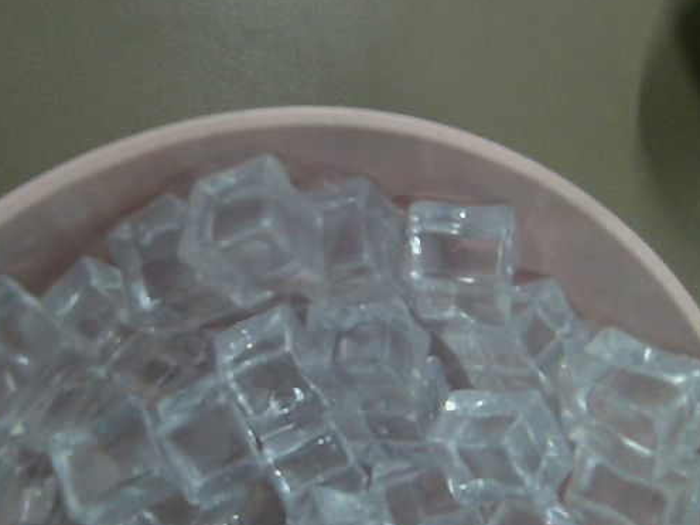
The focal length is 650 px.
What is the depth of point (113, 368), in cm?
15.1
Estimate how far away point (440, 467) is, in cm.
16.1
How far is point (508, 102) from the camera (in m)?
0.24
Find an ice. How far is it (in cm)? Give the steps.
Pixel: (499, 443)
Edge pixels: (430, 447), (567, 447)
Span in pixels = 567 - 430 = 137 px
Actual span: about 3.1 cm
Distance from the camera = focal length * actual span / span in pixels = 650 * 3.1 / 137 = 14.7 cm
